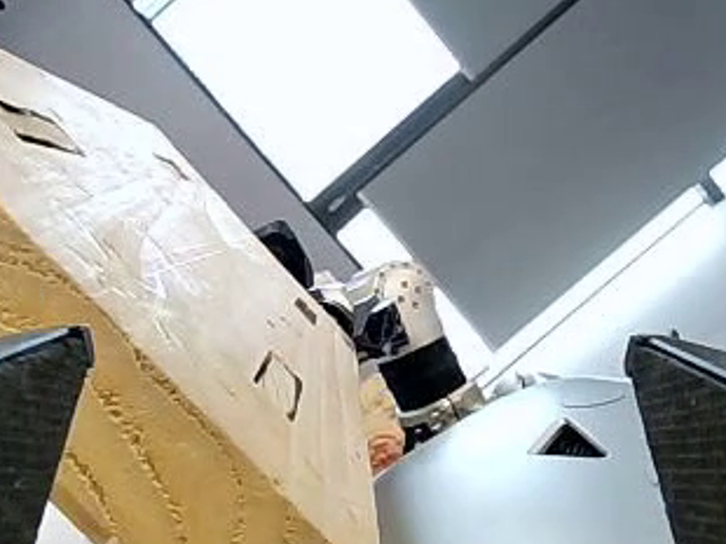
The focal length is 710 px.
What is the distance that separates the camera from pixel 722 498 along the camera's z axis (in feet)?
0.248

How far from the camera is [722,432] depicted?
0.077 m

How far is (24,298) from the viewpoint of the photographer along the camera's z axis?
0.417ft

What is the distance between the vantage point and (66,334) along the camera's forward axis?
0.093 metres

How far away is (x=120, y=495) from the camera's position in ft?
0.426

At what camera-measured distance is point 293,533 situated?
0.133m

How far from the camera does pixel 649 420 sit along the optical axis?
9.8cm
